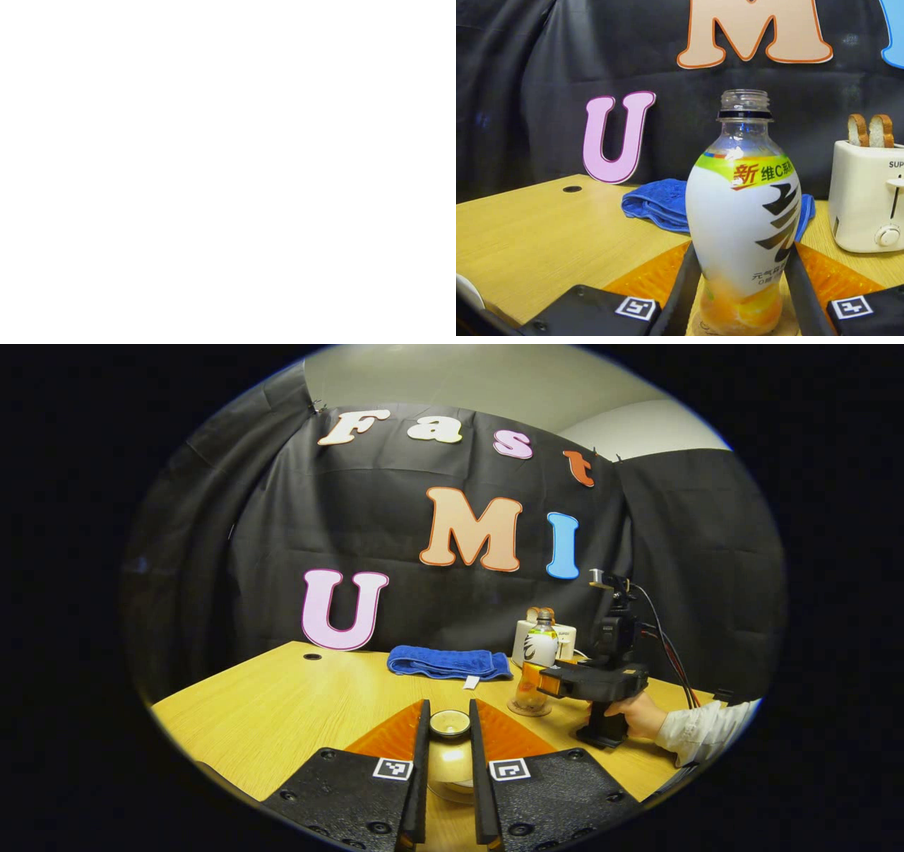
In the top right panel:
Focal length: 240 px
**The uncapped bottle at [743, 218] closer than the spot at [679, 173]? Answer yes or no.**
Yes.

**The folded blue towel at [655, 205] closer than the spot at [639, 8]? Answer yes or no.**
Yes.

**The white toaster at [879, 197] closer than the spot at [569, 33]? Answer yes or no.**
Yes.

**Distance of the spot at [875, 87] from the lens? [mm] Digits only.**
416

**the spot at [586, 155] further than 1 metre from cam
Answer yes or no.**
No.

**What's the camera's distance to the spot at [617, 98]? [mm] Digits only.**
787

